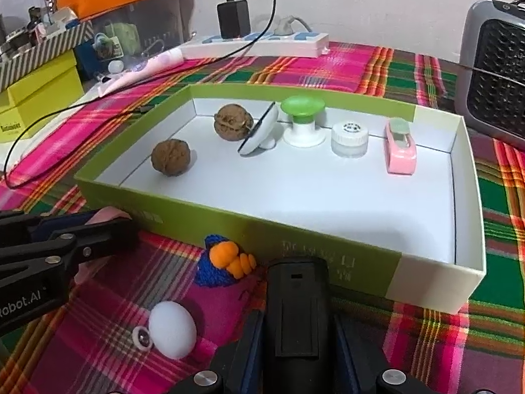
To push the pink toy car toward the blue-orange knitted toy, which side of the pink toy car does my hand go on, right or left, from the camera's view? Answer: Right.
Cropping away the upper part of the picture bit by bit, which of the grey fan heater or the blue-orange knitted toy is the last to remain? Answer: The blue-orange knitted toy.
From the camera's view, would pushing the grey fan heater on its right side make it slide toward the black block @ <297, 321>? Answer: Yes.
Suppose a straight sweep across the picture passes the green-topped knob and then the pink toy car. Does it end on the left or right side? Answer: Right.
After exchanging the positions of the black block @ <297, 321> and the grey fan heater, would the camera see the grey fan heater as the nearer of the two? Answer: Yes.
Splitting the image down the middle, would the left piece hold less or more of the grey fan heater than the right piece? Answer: Less.
